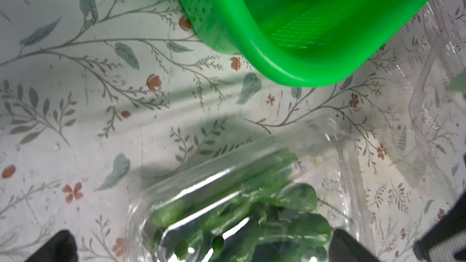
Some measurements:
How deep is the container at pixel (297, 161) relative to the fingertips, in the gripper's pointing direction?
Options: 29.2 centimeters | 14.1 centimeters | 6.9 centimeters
14.1 centimeters
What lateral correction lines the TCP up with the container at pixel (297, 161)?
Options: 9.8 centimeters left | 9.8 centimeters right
9.8 centimeters right
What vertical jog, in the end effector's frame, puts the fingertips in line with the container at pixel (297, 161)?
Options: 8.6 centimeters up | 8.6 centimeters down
8.6 centimeters down
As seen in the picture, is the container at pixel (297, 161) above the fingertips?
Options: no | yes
yes
